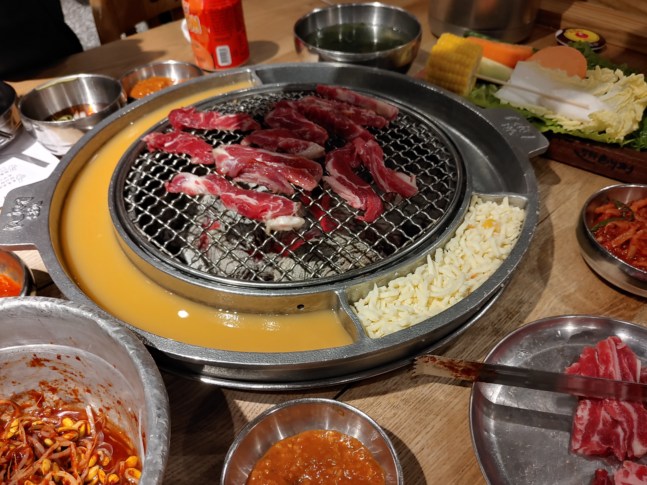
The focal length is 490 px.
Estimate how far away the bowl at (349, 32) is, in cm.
53.8
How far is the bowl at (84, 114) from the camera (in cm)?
45.7
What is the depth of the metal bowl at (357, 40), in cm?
53.8
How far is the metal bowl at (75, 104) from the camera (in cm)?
45.7
